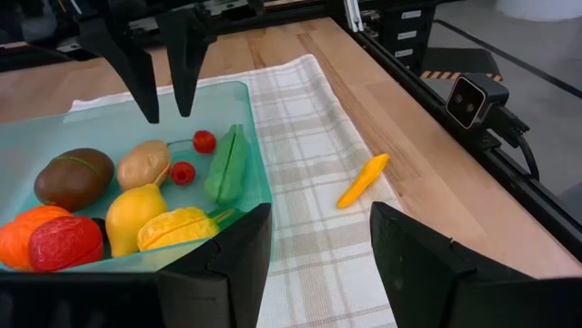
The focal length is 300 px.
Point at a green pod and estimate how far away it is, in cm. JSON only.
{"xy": [223, 183], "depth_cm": 25.2}
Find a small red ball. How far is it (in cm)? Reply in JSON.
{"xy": [183, 173], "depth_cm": 28.6}
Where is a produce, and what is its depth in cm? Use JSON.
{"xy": [71, 182], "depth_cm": 25.2}
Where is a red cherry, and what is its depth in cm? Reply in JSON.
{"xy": [205, 140], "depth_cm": 31.2}
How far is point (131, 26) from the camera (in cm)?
23.7
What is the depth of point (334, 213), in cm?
25.3
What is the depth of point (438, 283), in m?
0.063
